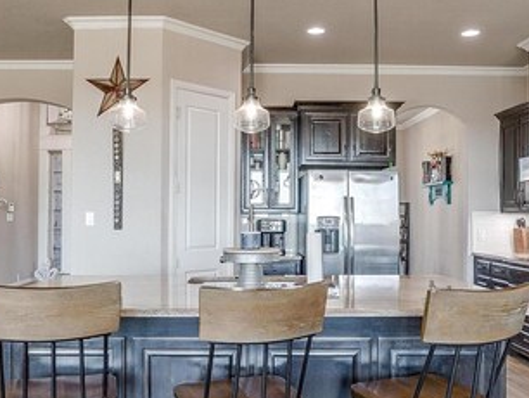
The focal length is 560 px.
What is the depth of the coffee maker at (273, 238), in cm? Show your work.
Edges: (282, 218), (282, 254)
True span ≈ 37.0 cm
Span in the image = 254 - 218 = 36 px
Distance = focal length × true span / span in the image = 560 × 37.0 / 36 = 575.6 cm
